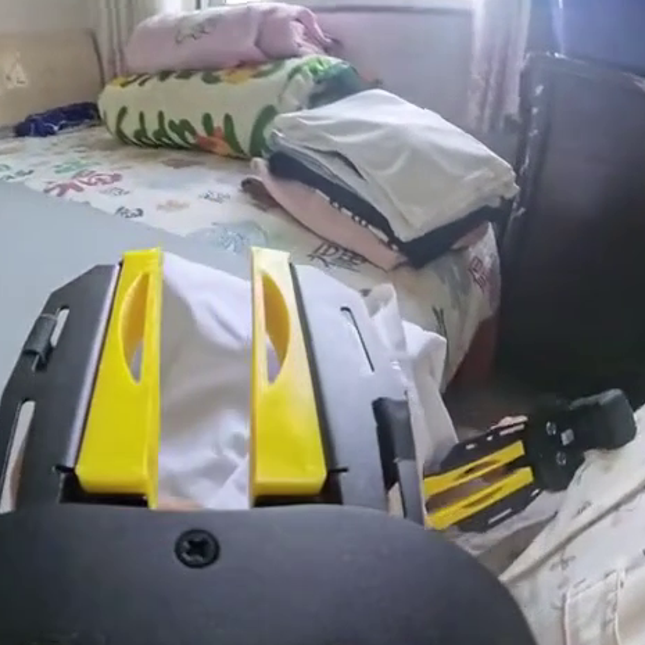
Looking at this photo, what's the depth of pixel (2,303) (metres)? No need to be exact. Return JSON.
Answer:
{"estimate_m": 0.6}
Tell me the distance from the camera to pixel (386,122). (in metres) No need to be exact. Return JSON.
Answer:
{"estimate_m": 1.0}
What's the depth to pixel (380,78) (metres)? No need to be exact. Return JSON.
Answer:
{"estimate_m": 1.9}
